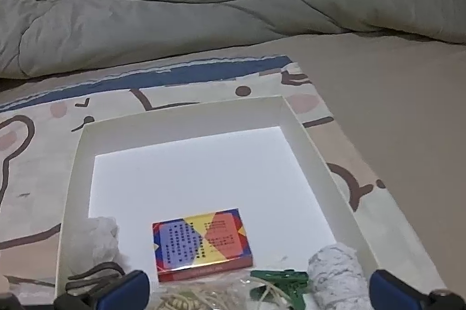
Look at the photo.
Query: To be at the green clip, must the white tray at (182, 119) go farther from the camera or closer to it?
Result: closer
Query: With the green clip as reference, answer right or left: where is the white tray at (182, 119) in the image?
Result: left
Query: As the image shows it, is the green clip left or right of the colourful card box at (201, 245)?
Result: right
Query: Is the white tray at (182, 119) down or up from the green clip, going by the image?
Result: up
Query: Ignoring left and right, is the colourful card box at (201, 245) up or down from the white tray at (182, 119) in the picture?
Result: down
